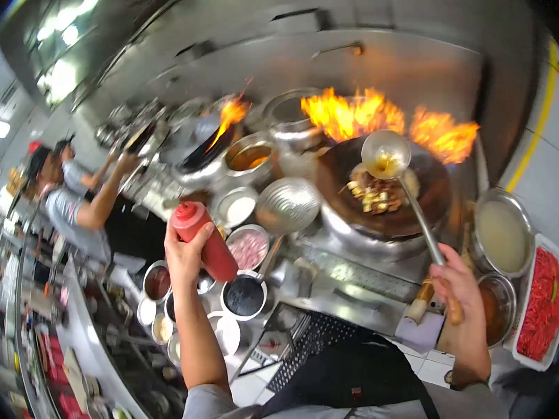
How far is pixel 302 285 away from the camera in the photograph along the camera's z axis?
61.7 centimetres

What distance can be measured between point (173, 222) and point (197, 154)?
0.908 metres

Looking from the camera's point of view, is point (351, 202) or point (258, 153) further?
point (258, 153)

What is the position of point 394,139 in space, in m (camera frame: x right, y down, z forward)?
(0.348, -0.212, 0.559)

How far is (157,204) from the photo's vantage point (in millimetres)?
1078

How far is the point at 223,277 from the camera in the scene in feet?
1.622

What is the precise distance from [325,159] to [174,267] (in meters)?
0.613

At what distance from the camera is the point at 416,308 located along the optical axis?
445 millimetres

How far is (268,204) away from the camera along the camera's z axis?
0.859 metres

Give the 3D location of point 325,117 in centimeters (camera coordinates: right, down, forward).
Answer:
(17.8, -35.6, 76.5)

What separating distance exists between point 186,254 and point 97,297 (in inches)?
76.61

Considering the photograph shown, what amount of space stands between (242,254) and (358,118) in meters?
0.679

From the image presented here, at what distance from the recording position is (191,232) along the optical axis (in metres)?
0.364

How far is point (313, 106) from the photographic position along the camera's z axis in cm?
78.9

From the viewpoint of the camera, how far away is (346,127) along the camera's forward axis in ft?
2.467

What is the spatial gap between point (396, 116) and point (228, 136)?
869 mm

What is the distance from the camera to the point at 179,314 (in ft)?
1.062

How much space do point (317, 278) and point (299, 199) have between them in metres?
0.328

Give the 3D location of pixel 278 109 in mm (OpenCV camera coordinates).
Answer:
(-1, -549, 1086)
